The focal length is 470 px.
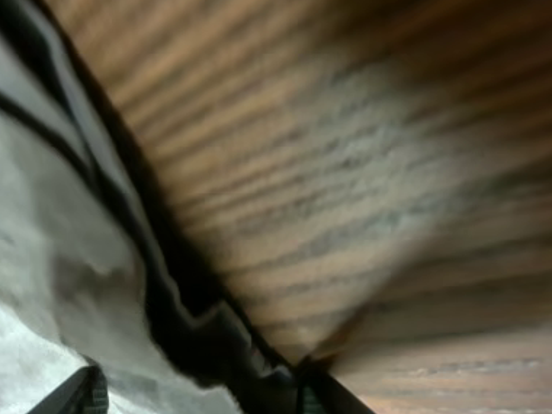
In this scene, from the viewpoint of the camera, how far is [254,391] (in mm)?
92

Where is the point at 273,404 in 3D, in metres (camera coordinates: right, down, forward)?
(-0.001, 0.039, 0.094)

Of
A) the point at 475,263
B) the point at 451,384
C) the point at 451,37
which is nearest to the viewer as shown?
the point at 451,37

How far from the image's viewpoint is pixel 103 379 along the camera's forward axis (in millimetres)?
94

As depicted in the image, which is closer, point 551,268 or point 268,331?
point 551,268

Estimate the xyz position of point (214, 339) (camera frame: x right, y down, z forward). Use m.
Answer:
(-0.012, 0.025, 0.086)

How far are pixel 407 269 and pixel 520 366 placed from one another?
29mm

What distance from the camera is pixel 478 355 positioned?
3.06 inches

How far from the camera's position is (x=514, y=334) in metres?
0.071

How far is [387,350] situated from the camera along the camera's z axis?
0.271 feet

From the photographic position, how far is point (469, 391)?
88mm

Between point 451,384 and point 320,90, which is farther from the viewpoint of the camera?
point 451,384

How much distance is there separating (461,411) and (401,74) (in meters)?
0.078

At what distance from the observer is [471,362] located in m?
0.080

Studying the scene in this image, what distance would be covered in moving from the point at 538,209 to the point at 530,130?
0.46 inches

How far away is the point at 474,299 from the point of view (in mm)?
67

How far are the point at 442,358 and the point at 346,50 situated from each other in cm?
5.8

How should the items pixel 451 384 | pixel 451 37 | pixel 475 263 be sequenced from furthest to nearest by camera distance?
1. pixel 451 384
2. pixel 475 263
3. pixel 451 37

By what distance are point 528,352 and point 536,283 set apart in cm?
1.8

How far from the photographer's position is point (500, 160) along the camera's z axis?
48 millimetres

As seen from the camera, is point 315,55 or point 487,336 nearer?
point 315,55

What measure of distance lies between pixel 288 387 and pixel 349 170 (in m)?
0.055

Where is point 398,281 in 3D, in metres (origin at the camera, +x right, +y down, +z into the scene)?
(0.016, 0.010, 0.068)
